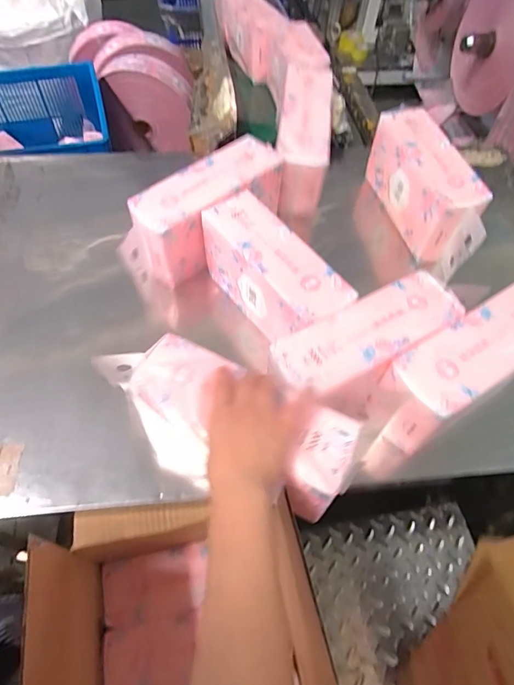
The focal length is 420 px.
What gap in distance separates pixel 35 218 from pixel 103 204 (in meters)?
0.125

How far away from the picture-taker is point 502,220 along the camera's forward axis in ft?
2.708

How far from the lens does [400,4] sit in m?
2.167

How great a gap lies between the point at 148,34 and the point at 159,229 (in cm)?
161.3

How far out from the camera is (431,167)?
69.9cm

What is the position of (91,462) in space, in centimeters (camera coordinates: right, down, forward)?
(-21.5, 15.6, 55.3)

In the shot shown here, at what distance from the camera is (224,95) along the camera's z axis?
0.876 meters

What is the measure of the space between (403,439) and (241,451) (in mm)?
269

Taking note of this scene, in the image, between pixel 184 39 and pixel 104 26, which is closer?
pixel 104 26

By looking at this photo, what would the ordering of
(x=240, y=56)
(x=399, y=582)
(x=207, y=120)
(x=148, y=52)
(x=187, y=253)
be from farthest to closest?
(x=148, y=52) → (x=240, y=56) → (x=207, y=120) → (x=399, y=582) → (x=187, y=253)

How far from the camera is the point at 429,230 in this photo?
2.259 feet

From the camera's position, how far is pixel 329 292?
0.553 m

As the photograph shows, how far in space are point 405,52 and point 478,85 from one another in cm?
82.4

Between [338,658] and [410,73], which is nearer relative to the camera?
[338,658]

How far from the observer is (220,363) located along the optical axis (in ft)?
1.612

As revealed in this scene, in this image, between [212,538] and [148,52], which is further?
[148,52]

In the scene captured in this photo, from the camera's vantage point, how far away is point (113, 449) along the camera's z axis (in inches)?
22.22

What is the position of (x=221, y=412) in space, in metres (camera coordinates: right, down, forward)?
(-0.035, 0.070, 0.423)

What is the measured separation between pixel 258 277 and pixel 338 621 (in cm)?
59.5

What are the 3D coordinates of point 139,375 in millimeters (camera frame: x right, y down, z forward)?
(-134, 37, 485)

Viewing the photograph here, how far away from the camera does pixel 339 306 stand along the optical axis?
545mm

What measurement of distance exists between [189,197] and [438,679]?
728 mm

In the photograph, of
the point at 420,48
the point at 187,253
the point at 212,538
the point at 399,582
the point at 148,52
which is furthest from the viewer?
the point at 420,48
